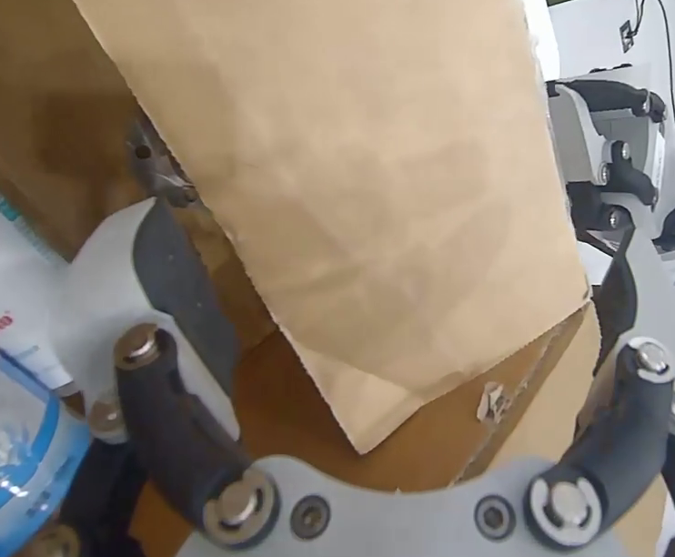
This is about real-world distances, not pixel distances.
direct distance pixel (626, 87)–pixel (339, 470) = 20.2 cm
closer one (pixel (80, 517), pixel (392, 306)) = Pixel (80, 517)
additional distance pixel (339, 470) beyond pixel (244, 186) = 4.6 cm
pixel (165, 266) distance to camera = 9.9 cm
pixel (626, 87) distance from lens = 16.7 cm
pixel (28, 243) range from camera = 18.3 cm
